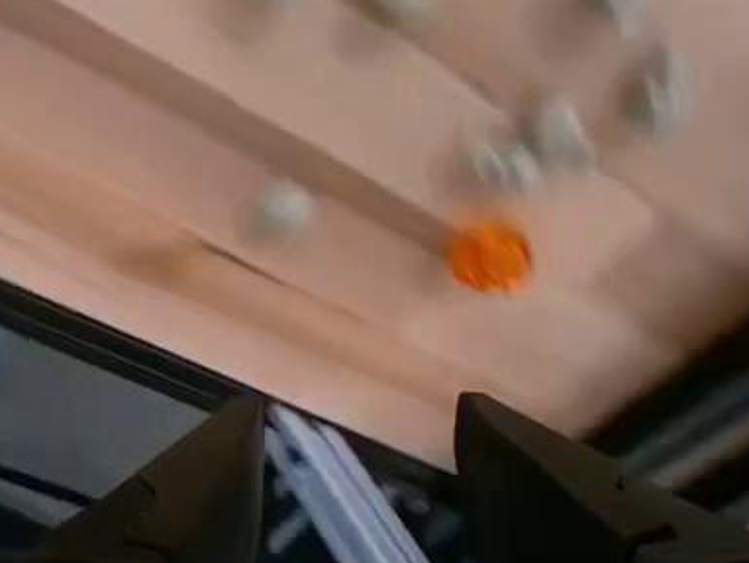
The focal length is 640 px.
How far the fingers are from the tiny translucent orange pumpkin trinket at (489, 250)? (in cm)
roughly 9 centimetres
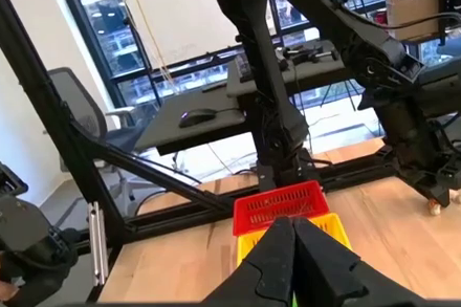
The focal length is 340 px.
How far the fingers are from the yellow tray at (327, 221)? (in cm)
roughly 41 centimetres
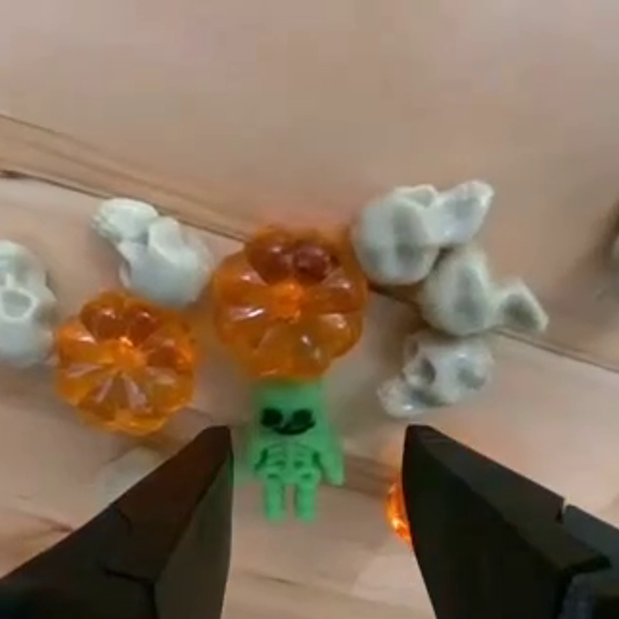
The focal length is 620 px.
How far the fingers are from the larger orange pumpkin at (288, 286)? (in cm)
roughly 3 centimetres
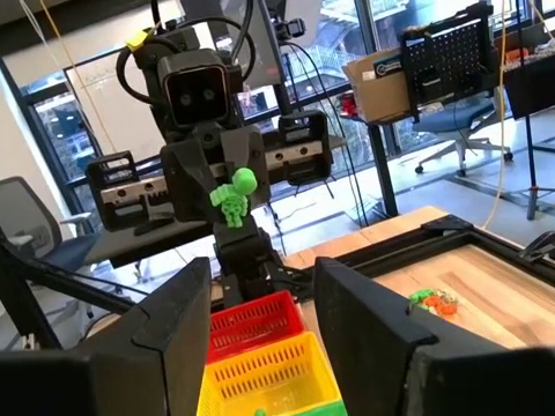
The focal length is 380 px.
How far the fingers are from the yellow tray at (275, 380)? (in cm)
roughly 41 centimetres
